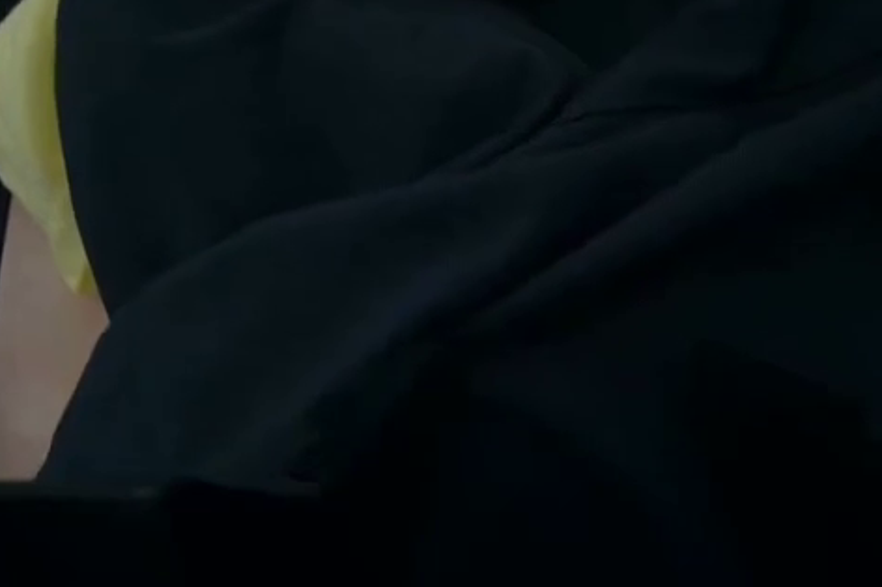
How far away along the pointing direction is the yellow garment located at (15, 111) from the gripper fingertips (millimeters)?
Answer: 118 mm
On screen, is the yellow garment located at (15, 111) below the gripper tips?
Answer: No
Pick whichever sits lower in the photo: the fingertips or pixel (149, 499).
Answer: Pixel (149, 499)
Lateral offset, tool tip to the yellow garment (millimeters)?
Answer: Left: 181 mm
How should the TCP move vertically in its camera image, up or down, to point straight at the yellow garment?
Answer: Up
